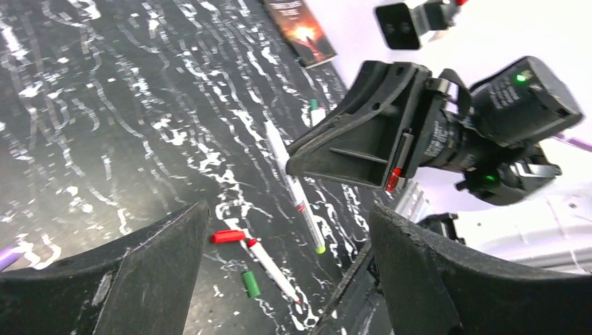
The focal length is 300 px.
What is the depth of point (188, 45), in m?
0.467
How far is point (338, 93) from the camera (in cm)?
74.2
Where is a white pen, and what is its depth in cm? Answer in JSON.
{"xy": [253, 244], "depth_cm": 39.7}
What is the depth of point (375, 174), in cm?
24.0
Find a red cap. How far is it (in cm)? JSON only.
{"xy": [231, 235], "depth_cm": 37.6}
